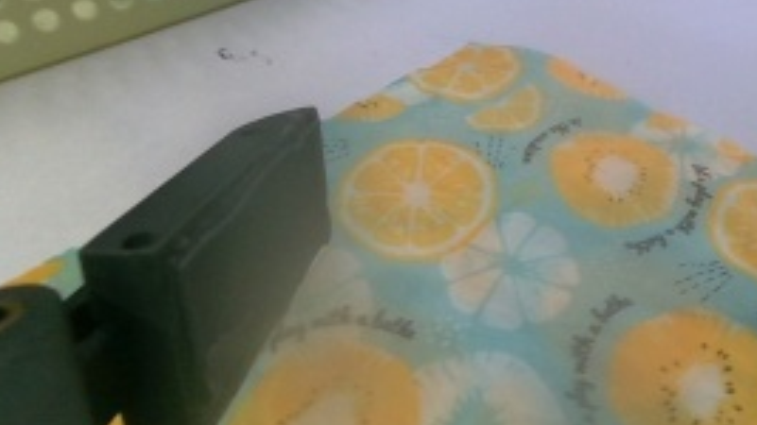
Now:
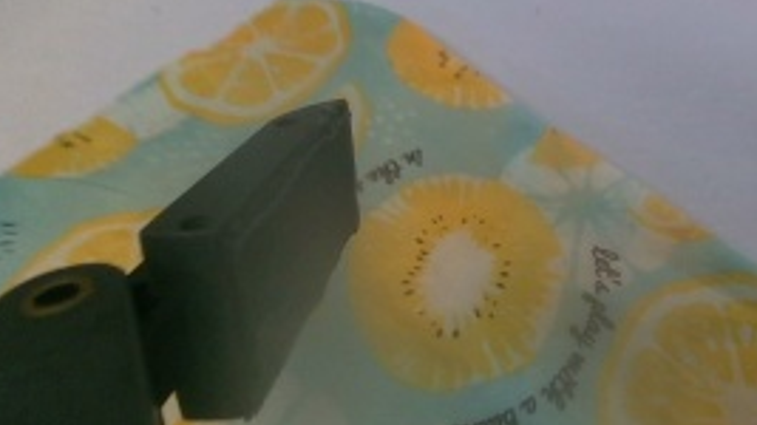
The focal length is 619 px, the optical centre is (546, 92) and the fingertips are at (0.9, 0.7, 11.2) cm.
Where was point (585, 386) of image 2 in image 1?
[699, 224]
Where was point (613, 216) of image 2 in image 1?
[701, 150]
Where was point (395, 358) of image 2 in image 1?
[586, 211]
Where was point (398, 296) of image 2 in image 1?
[583, 183]
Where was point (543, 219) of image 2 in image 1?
[659, 151]
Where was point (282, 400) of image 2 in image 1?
[524, 227]
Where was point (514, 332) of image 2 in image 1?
[653, 201]
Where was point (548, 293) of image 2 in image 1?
[670, 183]
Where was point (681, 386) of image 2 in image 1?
[754, 222]
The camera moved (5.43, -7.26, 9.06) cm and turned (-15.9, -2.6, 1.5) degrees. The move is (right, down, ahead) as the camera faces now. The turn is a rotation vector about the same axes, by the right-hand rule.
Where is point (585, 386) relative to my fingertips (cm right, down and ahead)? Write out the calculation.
Same point in image 1: (699, 224)
Lens distortion: small
Without the rotation = (699, 224) rotated by (15.9, 2.6, -1.5) degrees = (727, 46)
Disparity in y = 46 − 386 = -340 px
Pixels from centre = 46 − 92 = -46 px
Depth = (focal length × move down − pixels from centre × move ahead) / disparity = (619 × (-7.26) − (-46) × 9.06) / (-340) = (-4493.94 − (-416.76)) / (-340) = -4077.18 / (-340) = 12.0 cm
Right of the camera = (x − centre x) × depth / focal length = (585 − 546) × 12.0 / 619 = 0.8 cm
Down from the camera = (y − centre y) × depth / focal length = (386 − 92) × 12.0 / 619 = 5.7 cm
Offset = (right, down, depth) − fingertips = (0.8, 5.7, 12.0) − (0.9, 0.7, 11.2) = (-0.1, 5.0, 0.8) cm
Between the fingers? no
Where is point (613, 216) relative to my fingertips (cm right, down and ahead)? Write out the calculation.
Same point in image 1: (701, 150)
Lens distortion: small
Without the rotation = (701, 150) rotated by (15.9, 2.6, -1.5) degrees = (733, -28)
Disparity in y = -28 − 216 = -244 px
Pixels from centre = -28 − 92 = -120 px
Depth = (focal length × move down − pixels from centre × move ahead) / disparity = (619 × (-7.26) − (-120) × 9.06) / (-244) = (-4493.94 − (-1087.2)) / (-244) = -3406.74 / (-244) = 14.0 cm
Right of the camera = (x − centre x) × depth / focal length = (613 − 546) × 14.0 / 619 = 1.5 cm
Down from the camera = (y − centre y) × depth / focal length = (216 − 92) × 14.0 / 619 = 2.8 cm
Offset = (right, down, depth) − fingertips = (1.5, 2.8, 14.0) − (0.9, 0.7, 11.2) = (0.6, 2.1, 2.8) cm
Between the fingers? no
